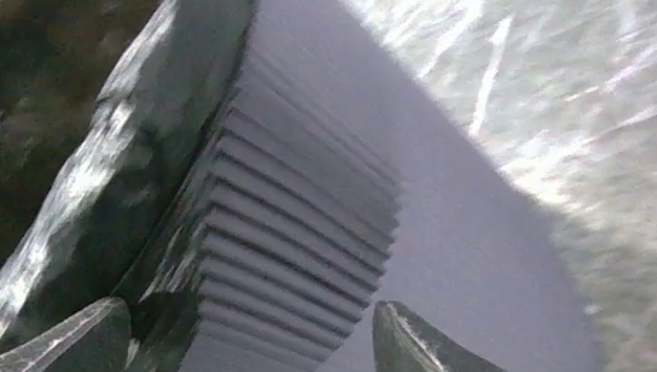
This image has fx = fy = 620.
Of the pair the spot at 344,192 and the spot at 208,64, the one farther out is the spot at 344,192.
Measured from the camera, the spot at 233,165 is 6 in away.
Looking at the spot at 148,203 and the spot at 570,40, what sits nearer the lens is the spot at 148,203.
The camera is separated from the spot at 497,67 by 19 in.
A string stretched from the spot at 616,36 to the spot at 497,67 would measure 3 in.
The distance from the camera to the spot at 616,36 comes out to 17 in.
